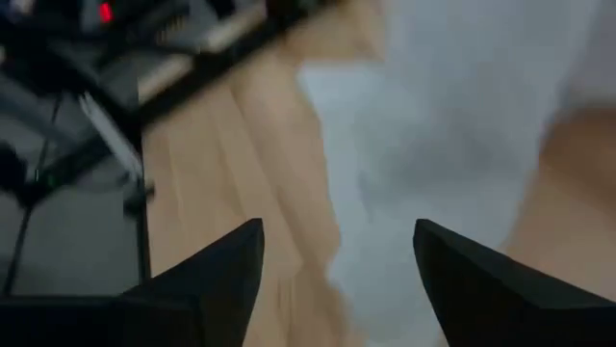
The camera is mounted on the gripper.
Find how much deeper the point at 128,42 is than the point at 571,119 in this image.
7.7 inches
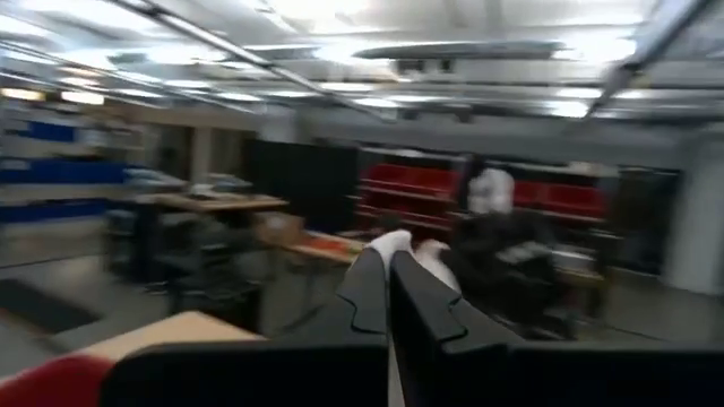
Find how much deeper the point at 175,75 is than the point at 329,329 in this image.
216.0 inches
